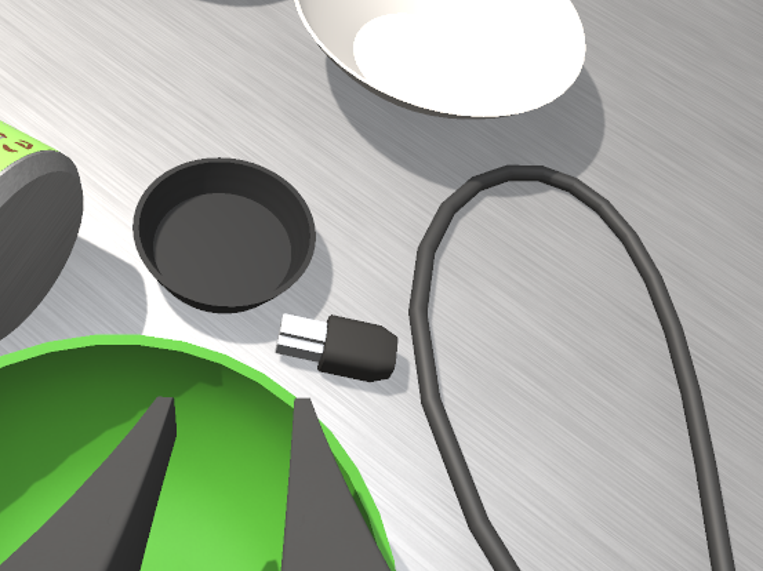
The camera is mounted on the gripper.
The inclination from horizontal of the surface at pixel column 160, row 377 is 69 deg.
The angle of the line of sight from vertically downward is 35 deg.
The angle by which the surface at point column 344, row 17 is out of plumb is 49 deg.
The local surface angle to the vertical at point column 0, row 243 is 0 deg.
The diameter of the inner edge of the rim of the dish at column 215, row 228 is 2 inches.
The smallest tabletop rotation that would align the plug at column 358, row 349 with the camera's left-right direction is 6 deg.
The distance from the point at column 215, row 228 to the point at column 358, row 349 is 3 inches.
